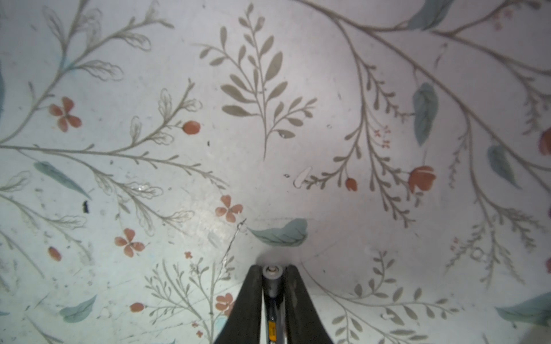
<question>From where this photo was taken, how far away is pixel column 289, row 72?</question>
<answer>8.0cm</answer>
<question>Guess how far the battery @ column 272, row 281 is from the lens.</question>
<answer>9.2cm</answer>
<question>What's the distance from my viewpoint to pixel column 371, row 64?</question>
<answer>7.8cm</answer>
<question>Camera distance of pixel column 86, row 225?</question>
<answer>9.6cm</answer>
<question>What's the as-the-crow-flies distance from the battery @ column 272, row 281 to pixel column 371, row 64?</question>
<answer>10.0cm</answer>
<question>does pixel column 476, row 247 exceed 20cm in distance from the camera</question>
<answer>No</answer>
